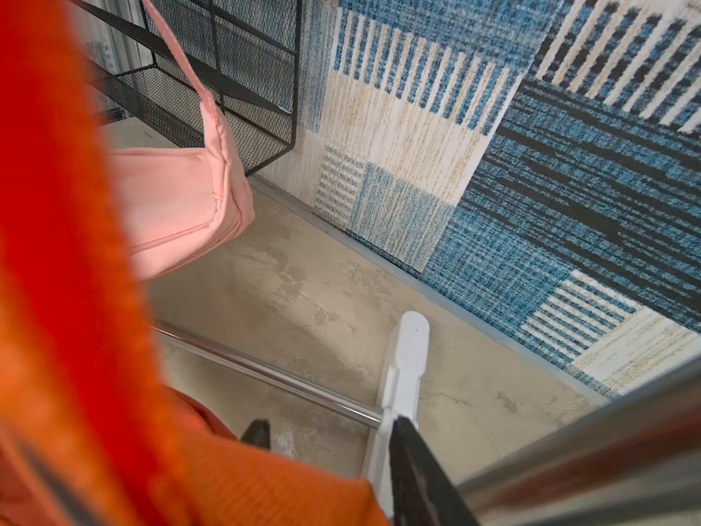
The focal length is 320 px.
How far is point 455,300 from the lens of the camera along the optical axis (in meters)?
0.476

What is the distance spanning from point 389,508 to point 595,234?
31.7 cm

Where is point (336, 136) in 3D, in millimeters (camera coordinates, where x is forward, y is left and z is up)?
(447, 21, 165)

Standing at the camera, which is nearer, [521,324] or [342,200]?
[521,324]

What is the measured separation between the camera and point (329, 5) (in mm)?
368

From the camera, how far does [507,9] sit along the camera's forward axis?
11.54 inches

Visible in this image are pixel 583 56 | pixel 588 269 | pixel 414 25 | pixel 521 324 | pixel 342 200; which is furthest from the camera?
pixel 342 200

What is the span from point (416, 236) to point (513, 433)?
0.241 metres

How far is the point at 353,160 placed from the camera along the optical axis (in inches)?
17.82

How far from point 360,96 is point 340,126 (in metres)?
0.047

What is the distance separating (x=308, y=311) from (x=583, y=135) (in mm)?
322

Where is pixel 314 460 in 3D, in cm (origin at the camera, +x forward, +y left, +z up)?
(28.3, 3.3, -16.2)

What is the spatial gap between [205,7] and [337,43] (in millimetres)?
218

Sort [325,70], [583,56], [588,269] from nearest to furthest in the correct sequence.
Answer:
1. [583,56]
2. [588,269]
3. [325,70]

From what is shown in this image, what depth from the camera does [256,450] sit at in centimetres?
7.6

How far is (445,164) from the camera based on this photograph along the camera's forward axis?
393mm

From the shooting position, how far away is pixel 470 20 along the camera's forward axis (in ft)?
1.019

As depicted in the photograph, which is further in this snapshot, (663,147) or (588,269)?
(588,269)

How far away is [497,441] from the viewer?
0.334m

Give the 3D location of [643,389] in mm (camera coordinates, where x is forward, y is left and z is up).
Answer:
(74, -63, -26)

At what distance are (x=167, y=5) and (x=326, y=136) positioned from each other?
0.318 metres

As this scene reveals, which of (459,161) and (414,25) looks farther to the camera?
(459,161)

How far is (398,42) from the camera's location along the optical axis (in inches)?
13.87
